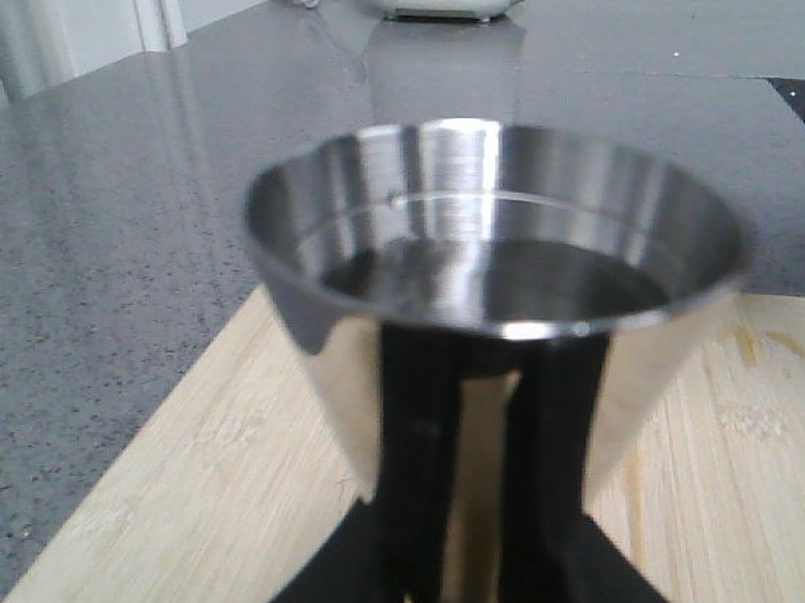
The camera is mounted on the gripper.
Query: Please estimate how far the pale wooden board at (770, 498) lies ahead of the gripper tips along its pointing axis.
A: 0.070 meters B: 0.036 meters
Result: A
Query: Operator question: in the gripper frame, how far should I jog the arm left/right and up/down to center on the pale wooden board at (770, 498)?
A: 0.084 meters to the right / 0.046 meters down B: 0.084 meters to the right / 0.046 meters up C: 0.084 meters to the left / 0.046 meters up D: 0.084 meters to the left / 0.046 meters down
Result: A
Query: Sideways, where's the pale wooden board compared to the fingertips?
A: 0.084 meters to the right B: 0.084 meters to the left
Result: A
